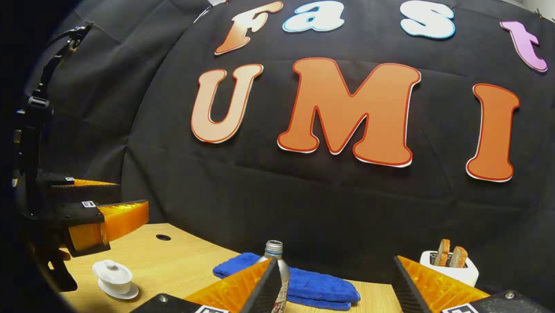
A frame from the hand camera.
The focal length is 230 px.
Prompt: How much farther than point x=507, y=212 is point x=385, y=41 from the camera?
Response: 9.5 in

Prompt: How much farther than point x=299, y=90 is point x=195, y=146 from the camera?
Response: 5.1 in

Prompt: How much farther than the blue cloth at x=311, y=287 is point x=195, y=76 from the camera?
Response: 16.5 in

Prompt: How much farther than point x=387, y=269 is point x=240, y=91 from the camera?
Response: 9.4 in

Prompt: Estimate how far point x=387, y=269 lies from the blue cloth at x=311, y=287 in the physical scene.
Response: 9.0 in

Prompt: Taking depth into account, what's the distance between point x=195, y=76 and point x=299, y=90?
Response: 20.1 in

